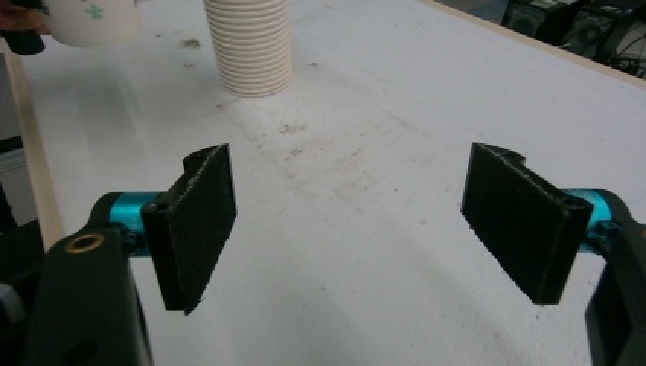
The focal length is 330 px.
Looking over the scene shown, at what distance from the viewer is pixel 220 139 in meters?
0.28

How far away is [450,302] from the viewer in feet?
0.60

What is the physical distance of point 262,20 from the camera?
276 mm

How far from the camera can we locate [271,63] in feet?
1.00

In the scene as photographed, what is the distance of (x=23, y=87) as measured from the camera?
1.080ft

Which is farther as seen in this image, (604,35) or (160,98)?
(604,35)

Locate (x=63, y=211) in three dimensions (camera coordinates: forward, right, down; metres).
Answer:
(0.224, -0.177, 0.020)

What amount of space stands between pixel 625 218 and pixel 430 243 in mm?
135

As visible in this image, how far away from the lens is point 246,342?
168 millimetres

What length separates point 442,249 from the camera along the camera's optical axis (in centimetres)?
20.6

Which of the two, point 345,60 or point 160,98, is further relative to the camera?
point 345,60

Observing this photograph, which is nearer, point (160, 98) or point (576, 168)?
point (576, 168)

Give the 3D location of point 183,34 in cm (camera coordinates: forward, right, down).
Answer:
(41.5, -17.5, -18.6)

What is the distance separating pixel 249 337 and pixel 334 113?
0.659ft

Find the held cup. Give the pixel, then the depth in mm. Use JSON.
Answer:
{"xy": [92, 19], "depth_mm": 185}

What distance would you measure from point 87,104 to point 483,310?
365 mm

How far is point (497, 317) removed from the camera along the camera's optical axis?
17.7 cm

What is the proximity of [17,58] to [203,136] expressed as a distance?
0.28 m
